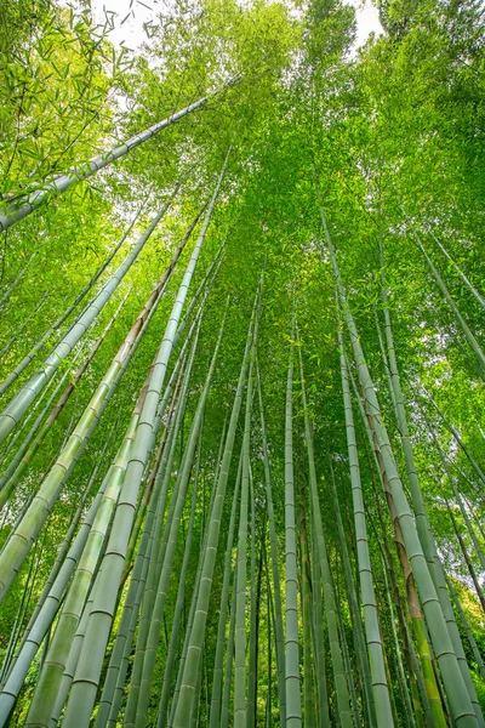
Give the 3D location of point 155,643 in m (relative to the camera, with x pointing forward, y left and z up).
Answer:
(2.10, 0.45, -1.44)

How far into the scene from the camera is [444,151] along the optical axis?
14.2 feet

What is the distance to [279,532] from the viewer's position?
5.16 meters

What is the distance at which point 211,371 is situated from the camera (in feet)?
11.0

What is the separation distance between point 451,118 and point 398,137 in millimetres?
1463

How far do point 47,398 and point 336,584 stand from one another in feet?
12.7

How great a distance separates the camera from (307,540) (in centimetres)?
390

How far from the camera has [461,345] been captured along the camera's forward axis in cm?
463

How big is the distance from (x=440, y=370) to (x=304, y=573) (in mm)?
3181

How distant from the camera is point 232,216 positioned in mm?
4559

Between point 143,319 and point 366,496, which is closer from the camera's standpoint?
point 143,319

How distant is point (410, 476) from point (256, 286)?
2939mm

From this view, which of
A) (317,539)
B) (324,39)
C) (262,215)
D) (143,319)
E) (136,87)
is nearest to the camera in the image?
(143,319)

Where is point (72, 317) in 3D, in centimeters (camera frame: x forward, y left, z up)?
(457, 191, 52)

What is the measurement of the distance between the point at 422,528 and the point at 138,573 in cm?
159

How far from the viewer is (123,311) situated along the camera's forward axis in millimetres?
5484

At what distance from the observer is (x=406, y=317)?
437 centimetres

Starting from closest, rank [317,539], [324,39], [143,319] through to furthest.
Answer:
[143,319], [317,539], [324,39]

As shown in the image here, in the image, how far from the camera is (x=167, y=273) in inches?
101

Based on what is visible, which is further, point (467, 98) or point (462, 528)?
point (462, 528)

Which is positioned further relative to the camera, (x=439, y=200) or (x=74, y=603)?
(x=439, y=200)

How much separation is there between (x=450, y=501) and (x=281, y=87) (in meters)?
5.99

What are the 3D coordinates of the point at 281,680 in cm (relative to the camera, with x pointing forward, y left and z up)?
(264, -25, -204)
